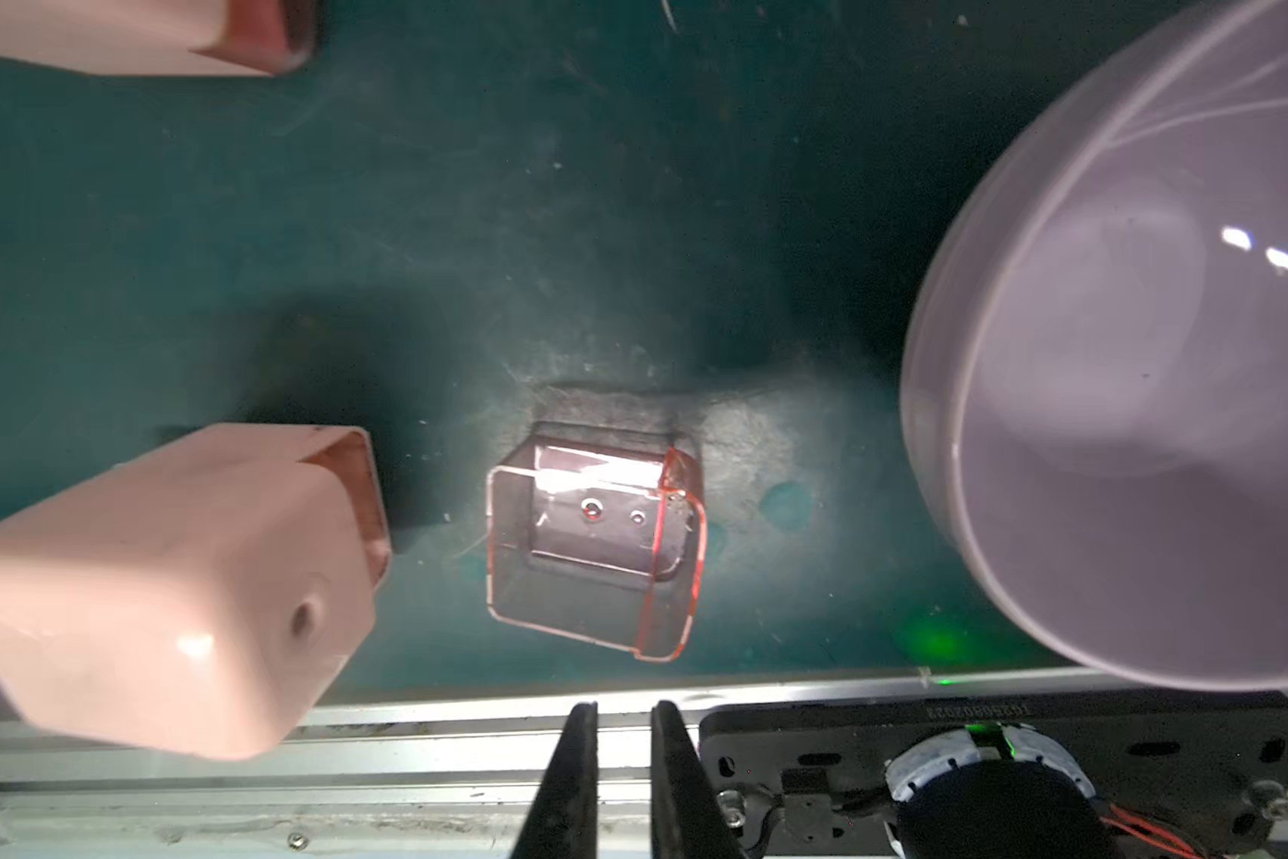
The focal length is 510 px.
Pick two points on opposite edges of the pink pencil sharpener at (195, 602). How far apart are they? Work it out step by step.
Physical size ≈ 8.4 cm
Edges: (133, 460), (262, 753)
Size in pixels = √((262 - 133)² + (753 - 460)²) = 320 px
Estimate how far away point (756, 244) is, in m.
0.14
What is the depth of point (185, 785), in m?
0.26
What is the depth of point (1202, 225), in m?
0.12
